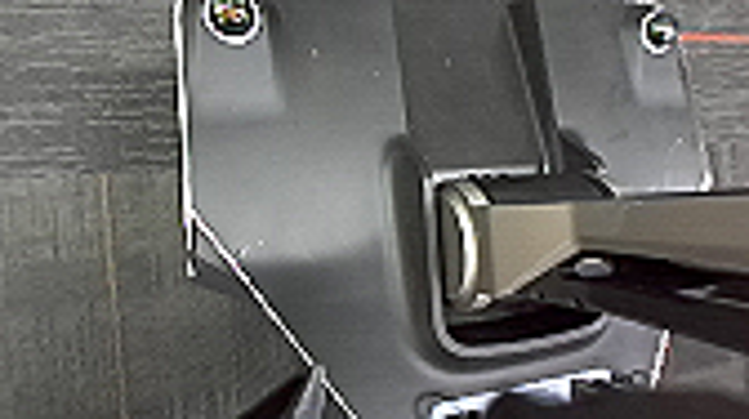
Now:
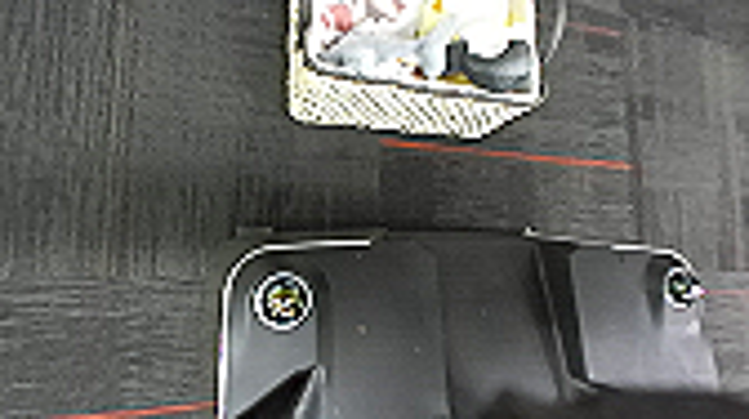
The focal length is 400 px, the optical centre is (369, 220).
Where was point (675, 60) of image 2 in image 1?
out of view
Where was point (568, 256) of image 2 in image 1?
[535, 0]
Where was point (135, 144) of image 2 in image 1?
out of view
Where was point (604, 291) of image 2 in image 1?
[574, 36]
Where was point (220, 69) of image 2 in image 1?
out of view
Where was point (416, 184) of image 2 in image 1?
out of view
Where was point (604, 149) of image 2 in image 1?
out of view
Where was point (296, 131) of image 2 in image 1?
out of view
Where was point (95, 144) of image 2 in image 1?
out of view
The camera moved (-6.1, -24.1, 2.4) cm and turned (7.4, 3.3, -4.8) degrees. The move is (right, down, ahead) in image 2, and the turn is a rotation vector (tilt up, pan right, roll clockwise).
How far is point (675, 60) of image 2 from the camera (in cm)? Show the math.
Match in image 1: out of view, so can't triangulate
Estimated depth: about 102.6 cm
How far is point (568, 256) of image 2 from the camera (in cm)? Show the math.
Match in image 1: (535, 0)
Lens distortion: small
Corrected for the turn = (535, 0) rotated by (-7.4, -3.3, 4.8) degrees = (514, 79)
Parallax in y = 79 - 256 = -177 px
Pixels from centre = 79 - 220 = -141 px
Depth = (focal length * move down - pixels from centre * move ahead) / parallax = (400 * (-24.1) - (-141) * 2.4) / (-177) = (-9640 - (-338.4)) / (-177) = -9301.6 / (-177) = 52.6 cm
